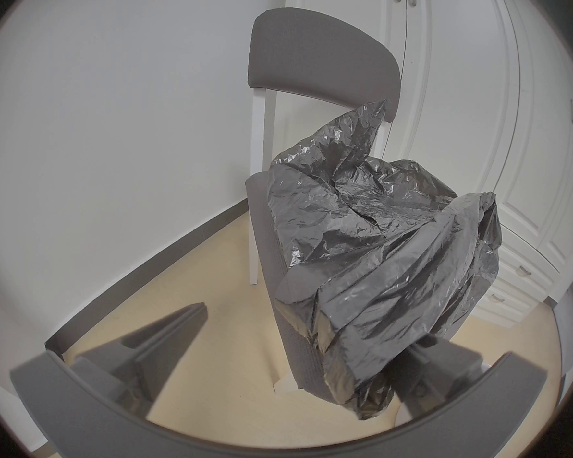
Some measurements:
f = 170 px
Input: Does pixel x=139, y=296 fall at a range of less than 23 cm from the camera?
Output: No.
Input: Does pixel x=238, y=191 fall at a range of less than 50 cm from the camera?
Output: No.
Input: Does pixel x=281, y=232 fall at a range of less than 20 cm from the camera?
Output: Yes.
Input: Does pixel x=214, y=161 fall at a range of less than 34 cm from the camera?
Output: No.
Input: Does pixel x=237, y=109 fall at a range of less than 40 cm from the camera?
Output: No.
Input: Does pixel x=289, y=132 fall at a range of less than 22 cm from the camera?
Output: No.
